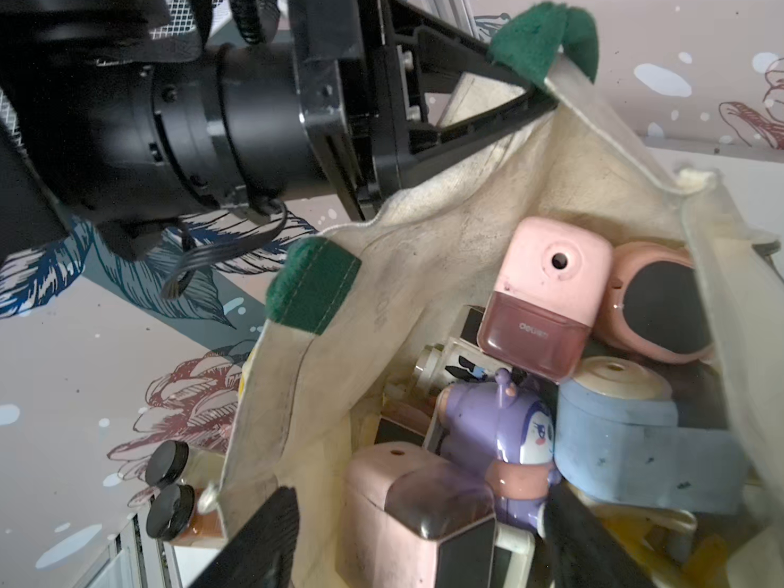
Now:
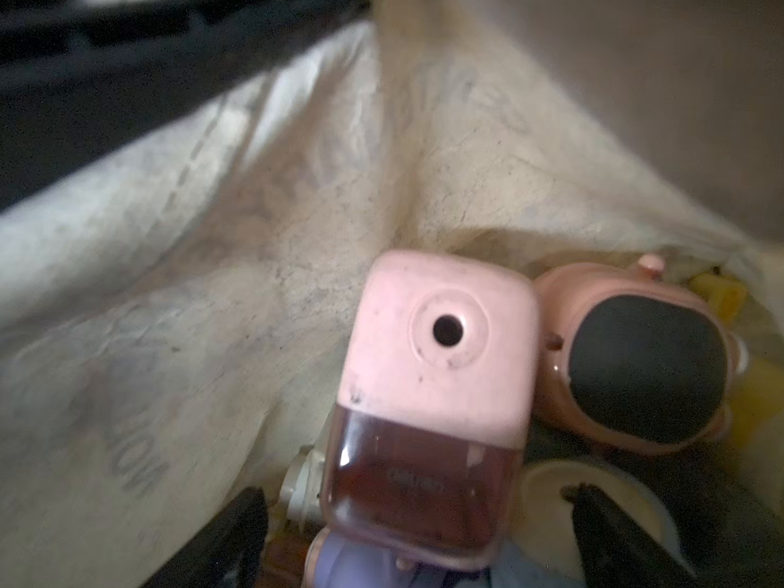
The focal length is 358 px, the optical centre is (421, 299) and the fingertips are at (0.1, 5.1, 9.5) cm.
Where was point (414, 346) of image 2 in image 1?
[541, 266]
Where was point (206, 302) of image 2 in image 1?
[435, 231]
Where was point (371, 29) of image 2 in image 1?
[554, 113]
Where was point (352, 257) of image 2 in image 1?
[504, 217]
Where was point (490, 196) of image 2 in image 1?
[588, 191]
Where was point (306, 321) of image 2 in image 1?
[464, 254]
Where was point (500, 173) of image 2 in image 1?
[598, 177]
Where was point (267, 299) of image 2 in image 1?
[455, 235]
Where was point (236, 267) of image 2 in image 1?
[453, 215]
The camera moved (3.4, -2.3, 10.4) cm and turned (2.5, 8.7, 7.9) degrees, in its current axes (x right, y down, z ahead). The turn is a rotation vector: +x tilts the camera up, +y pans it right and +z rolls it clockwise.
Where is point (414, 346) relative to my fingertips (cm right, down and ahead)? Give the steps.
Match in image 1: (541, 266)
Lens distortion: small, but non-square pixels can throw off triangulation
Estimated depth ≈ 9.2 cm
Right of the camera = (x − centre x) × depth ÷ focal length = (414 − 421) × 9.2 ÷ 358 = -0.2 cm
Down from the camera = (y − centre y) × depth ÷ focal length = (346 − 299) × 9.2 ÷ 358 = 1.2 cm
From the fingertips = (right, down, depth) − fingertips = (-0.2, 1.2, 9.2) − (0.1, 5.1, 9.5) = (-0.3, -3.9, -0.3) cm
Is that point where the fingertips would close? no
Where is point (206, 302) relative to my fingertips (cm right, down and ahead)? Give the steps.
Match in image 1: (435, 231)
Lens distortion: small
Without the rotation = (435, 231) rotated by (-2.5, -8.7, -7.9) degrees = (372, 249)
Parallax in x = 372 − 206 = 166 px
Pixels from centre = 372 − 421 = -49 px
Depth = (focal length × move right − pixels from centre × move ahead) ÷ parallax = (358 × 3.4 − (-49) × 10.4) ÷ 166 = (1217.2 − (-509.6)) ÷ 166 = 1726.8 ÷ 166 = 10.4 cm
Right of the camera = (x − centre x) × depth ÷ focal length = (206 − 421) × 10.4 ÷ 358 = -6.2 cm
Down from the camera = (y − centre y) × depth ÷ focal length = (302 − 299) × 10.4 ÷ 358 = 0.1 cm
From the fingertips = (right, down, depth) − fingertips = (-6.2, 0.1, 10.4) − (0.1, 5.1, 9.5) = (-6.3, -5.0, 0.9) cm
Is that point where the fingertips would close? no
